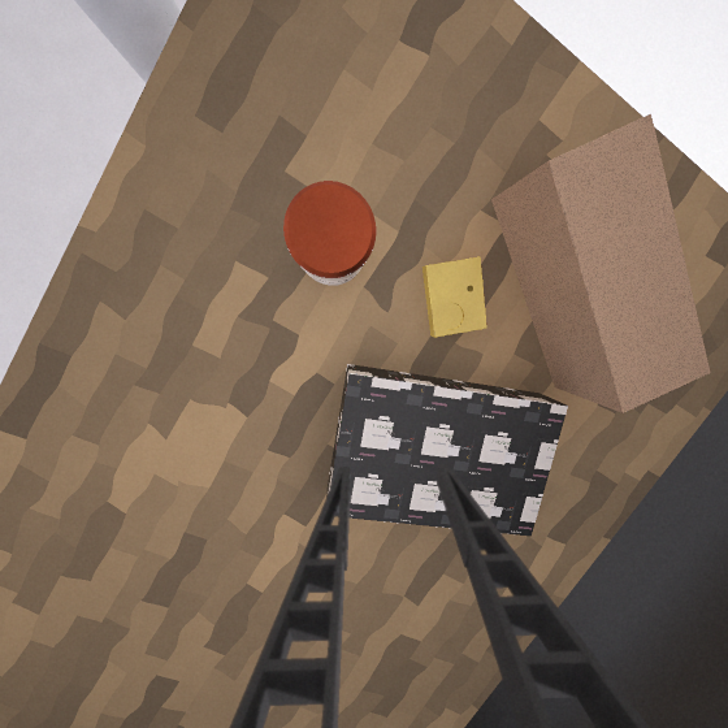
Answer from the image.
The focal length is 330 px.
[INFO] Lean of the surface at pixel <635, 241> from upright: 90°
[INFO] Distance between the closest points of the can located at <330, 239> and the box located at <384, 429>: 9.2 cm
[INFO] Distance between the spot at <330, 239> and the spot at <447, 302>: 16.6 cm
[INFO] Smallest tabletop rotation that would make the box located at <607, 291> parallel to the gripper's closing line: 67°
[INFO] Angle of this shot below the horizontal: 79°
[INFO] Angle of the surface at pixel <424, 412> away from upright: 90°
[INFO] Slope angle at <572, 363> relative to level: 90°
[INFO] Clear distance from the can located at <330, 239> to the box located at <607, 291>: 15.2 cm
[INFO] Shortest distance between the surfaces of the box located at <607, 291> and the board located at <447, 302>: 4.0 cm
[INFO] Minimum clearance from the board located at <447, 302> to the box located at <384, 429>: 4.9 cm
